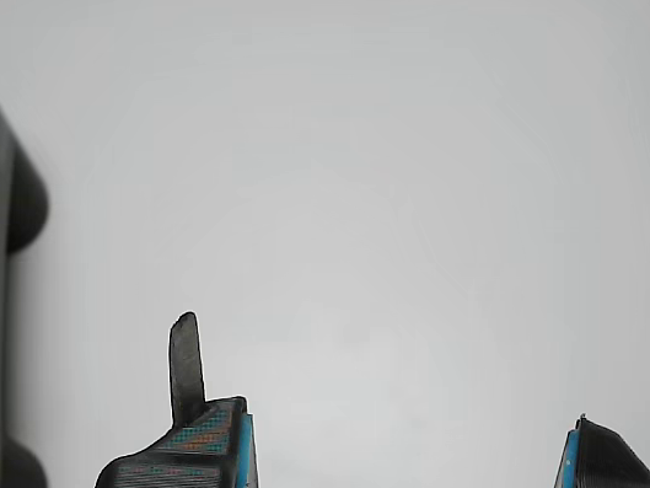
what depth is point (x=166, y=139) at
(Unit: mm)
338 millimeters

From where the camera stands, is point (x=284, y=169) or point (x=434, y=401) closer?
point (x=434, y=401)

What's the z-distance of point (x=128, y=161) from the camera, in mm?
334 millimeters

